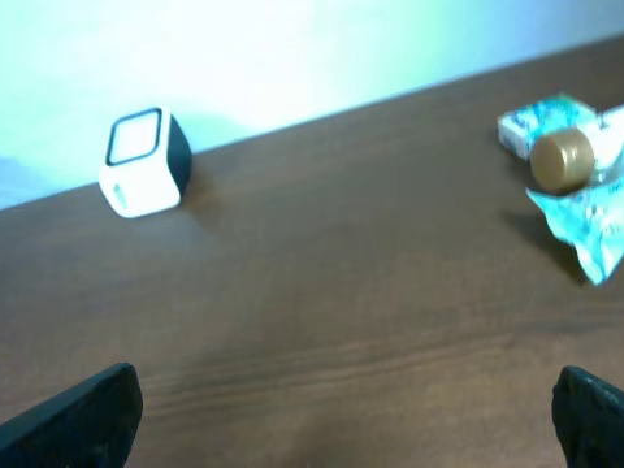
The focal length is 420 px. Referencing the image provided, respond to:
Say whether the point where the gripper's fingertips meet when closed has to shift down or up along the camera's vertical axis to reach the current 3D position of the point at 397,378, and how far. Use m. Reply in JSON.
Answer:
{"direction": "down", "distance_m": 0.060}

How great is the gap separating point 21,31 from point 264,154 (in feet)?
1.087

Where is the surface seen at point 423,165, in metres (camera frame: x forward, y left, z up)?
(0.443, -0.119, 0.073)

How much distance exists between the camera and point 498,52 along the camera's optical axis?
55.2 centimetres

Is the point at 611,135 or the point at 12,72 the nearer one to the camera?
the point at 611,135

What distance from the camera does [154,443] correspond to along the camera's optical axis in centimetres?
29.6

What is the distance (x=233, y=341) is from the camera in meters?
0.342

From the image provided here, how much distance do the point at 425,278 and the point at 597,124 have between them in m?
0.187

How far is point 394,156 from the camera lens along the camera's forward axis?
0.473 m

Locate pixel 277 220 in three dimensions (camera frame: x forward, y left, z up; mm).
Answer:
(451, 35, 15)

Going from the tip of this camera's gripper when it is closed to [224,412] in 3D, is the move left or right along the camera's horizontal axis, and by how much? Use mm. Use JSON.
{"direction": "left", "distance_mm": 67}

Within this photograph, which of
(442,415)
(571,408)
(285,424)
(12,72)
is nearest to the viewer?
(571,408)

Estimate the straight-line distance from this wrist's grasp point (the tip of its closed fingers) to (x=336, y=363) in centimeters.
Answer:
21.0

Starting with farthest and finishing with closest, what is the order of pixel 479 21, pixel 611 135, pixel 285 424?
pixel 479 21
pixel 611 135
pixel 285 424

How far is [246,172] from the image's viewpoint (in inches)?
21.71

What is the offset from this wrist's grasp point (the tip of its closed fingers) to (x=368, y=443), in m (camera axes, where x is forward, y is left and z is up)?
(0.153, -0.027, -0.090)

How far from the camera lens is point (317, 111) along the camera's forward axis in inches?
23.95

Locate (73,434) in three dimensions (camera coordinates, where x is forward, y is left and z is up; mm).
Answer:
(77, 42, -35)

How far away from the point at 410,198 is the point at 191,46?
14.12 inches

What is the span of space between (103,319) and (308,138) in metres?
0.326

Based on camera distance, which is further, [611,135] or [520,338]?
[611,135]

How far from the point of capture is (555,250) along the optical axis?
12.06 inches

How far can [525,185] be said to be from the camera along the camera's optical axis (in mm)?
370

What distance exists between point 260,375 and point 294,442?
60 mm

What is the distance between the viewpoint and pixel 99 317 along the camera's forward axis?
0.421m

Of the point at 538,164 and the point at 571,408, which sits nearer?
the point at 571,408

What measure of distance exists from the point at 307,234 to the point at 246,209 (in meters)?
0.101
